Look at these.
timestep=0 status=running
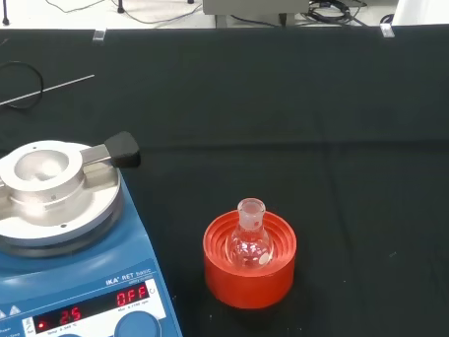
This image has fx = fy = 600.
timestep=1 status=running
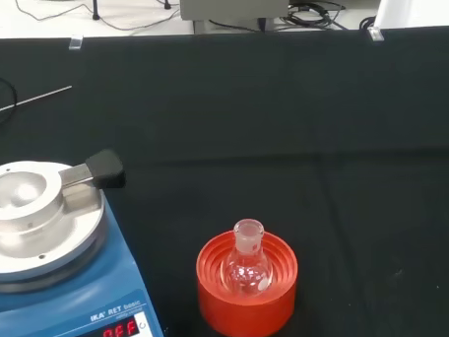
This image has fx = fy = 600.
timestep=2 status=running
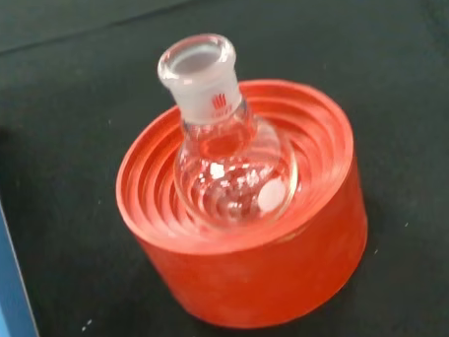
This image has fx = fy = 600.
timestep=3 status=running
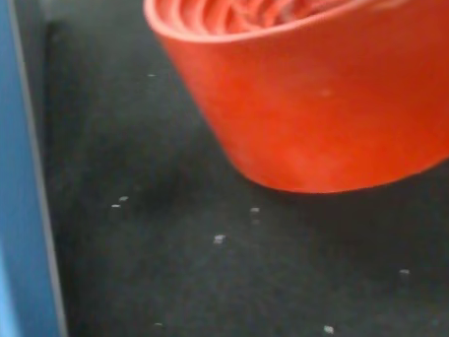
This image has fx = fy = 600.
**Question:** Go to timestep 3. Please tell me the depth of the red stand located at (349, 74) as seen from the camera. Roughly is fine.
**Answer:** I'd estimate 13cm.

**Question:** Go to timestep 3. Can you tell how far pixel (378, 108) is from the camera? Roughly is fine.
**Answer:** Roughly 14cm.

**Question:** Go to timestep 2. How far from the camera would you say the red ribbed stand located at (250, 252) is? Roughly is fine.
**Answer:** Close to 20cm.

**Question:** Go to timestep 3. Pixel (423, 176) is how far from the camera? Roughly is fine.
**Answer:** Roughly 15cm from the viewpoint.

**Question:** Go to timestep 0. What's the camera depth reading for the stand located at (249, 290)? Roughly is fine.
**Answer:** About 58cm from the camera.

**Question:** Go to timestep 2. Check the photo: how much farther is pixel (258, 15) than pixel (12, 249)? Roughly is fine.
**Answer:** By about 14cm.

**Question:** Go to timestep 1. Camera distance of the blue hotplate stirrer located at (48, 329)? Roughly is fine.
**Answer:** 50cm from the camera.

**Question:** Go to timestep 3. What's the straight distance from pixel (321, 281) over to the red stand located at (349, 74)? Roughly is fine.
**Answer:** They're about 5cm apart.

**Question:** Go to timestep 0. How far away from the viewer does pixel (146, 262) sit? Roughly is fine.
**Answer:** 58cm from the camera.

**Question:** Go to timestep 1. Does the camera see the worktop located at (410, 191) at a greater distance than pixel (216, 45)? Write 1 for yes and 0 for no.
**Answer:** 0

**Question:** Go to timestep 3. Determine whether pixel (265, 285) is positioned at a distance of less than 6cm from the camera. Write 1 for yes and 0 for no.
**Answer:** 0

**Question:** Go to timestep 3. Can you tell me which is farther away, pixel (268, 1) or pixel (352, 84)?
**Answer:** I'd go with pixel (268, 1).

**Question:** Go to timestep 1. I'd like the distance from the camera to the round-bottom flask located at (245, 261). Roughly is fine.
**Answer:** Roughly 54cm from the viewpoint.

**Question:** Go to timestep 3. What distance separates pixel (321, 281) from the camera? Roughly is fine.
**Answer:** Approximately 14cm.

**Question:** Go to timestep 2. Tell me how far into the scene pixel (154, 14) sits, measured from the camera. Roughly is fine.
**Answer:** I'd say 43cm.

